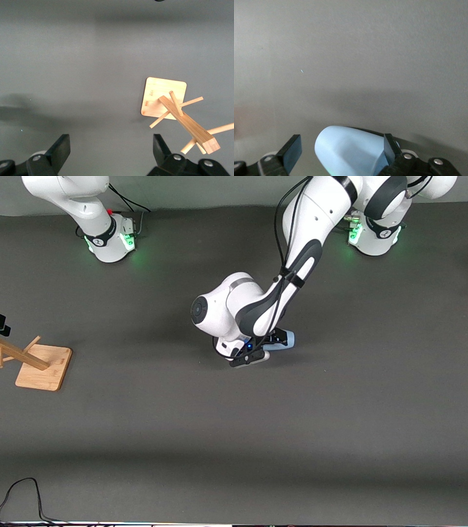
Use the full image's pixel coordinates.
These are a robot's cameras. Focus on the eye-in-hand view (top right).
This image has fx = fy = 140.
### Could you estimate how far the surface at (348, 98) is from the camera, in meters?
Close to 0.234 m.

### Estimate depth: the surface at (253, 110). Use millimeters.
I'd say 488 mm.

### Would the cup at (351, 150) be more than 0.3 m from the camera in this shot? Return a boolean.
false

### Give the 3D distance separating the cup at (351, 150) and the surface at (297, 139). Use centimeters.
approx 6.4 cm

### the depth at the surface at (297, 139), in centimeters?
It's 13.9 cm away.

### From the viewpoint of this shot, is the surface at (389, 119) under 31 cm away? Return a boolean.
true

